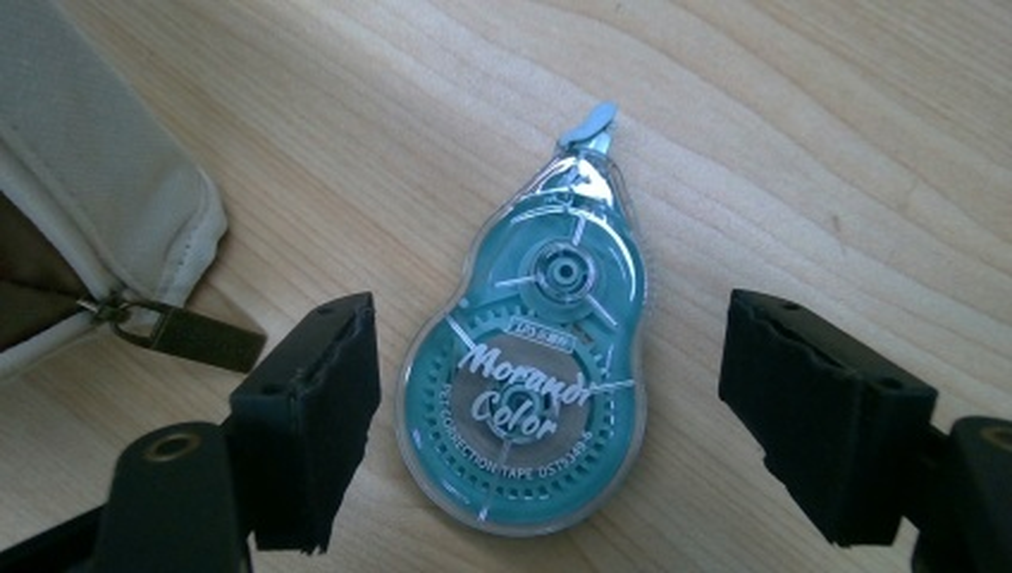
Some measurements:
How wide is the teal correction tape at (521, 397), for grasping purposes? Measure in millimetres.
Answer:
45
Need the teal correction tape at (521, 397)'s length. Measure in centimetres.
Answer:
7.4
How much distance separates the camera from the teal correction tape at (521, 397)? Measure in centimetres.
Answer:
10.8
